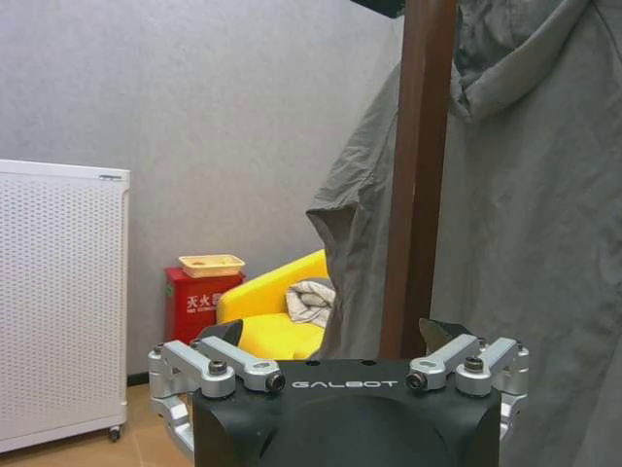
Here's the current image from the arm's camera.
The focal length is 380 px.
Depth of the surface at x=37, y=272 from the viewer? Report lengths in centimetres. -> About 135.8 cm from the camera.
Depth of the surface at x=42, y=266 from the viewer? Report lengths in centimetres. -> About 136.4 cm from the camera.
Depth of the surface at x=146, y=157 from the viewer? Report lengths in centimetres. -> About 184.2 cm from the camera.
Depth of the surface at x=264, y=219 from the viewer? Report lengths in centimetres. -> About 221.9 cm from the camera.
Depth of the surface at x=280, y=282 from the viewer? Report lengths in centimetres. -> About 198.7 cm from the camera.
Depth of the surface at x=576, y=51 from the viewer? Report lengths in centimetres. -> About 29.7 cm from the camera.
